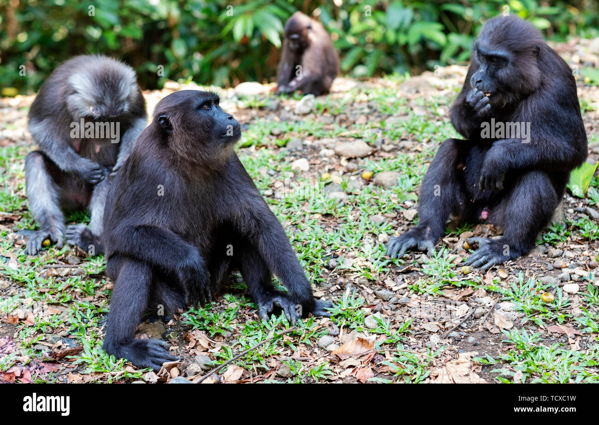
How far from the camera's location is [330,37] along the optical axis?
10.8 meters

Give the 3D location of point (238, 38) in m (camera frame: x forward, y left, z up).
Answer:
(8.99, 0.91, 2.61)

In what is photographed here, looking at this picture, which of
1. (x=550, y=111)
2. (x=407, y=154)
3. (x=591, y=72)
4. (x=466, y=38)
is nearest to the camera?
(x=550, y=111)

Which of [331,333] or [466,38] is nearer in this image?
[331,333]

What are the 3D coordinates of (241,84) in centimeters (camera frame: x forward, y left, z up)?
(949, 91, 202)

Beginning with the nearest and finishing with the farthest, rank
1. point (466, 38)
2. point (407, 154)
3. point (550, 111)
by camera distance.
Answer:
point (550, 111) < point (407, 154) < point (466, 38)

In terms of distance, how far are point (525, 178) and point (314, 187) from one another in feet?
7.20

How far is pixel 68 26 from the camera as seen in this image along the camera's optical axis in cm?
1150

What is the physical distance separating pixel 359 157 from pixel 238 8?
4.24m

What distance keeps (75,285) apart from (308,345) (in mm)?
2161

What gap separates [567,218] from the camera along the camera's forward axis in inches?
222

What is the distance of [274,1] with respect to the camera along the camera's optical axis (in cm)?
1034

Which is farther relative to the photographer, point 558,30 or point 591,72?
point 558,30

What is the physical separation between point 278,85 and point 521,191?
219 inches

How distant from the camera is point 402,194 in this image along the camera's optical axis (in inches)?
241

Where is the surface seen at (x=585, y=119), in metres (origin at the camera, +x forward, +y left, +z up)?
(7.14, -3.40, 1.11)

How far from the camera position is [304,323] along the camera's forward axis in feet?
15.0

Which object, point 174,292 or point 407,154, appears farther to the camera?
point 407,154

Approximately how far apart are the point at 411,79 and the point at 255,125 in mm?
2705

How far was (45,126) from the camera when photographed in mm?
6195

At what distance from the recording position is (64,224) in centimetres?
607

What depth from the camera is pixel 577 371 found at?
3.83 m

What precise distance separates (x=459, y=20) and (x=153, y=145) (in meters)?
8.74
